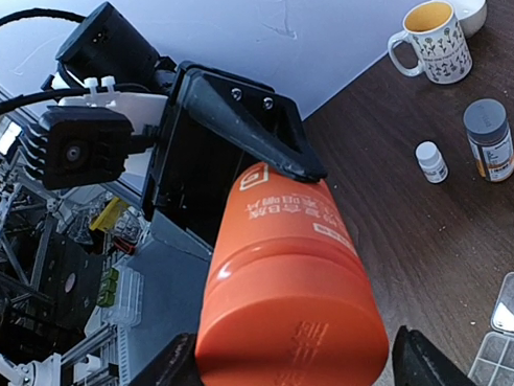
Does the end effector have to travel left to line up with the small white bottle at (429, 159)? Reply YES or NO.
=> NO
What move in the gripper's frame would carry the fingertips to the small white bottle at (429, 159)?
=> right 174 mm, down 85 mm, forward 337 mm
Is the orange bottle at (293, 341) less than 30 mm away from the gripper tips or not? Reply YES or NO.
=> YES
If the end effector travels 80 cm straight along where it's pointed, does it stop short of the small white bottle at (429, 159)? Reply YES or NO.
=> NO
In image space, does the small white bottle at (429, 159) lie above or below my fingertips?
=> above
